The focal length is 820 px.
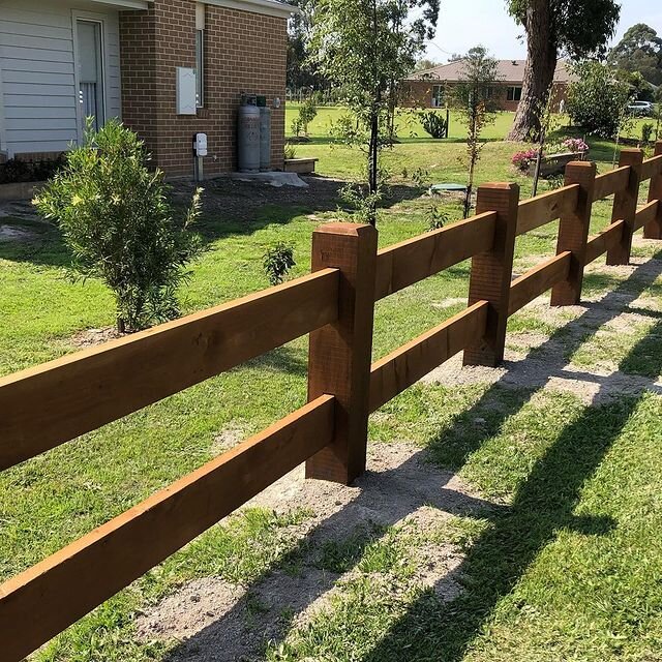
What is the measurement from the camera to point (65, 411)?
79.9 inches

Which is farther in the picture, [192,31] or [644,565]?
[192,31]

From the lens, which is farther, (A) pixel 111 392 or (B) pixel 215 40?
(B) pixel 215 40

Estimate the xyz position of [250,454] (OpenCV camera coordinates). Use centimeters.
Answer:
(-28, 44, 290)

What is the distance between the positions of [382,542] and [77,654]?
3.92 ft

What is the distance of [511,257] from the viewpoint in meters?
5.18

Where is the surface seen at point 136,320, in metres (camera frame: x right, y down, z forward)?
(-1.38, -0.08, 5.78)

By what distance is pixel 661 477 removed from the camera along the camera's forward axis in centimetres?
381

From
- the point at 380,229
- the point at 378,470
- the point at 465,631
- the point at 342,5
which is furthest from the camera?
the point at 380,229

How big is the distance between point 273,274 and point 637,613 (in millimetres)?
4846

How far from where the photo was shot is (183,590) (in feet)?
9.31

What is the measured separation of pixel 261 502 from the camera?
3523 millimetres

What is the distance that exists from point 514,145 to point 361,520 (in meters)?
20.5

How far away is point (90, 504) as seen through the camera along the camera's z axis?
348 centimetres

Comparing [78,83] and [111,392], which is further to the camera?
[78,83]

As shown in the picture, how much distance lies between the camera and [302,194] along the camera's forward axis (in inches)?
583

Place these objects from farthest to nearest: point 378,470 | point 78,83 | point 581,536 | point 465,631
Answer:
point 78,83 → point 378,470 → point 581,536 → point 465,631

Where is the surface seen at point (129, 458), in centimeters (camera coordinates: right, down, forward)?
(-97, 61, 394)

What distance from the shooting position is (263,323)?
9.39ft

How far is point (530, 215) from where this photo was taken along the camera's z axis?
5508mm

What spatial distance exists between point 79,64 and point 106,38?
72 cm

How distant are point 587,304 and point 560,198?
1.28 metres

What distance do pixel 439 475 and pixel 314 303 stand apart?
116cm
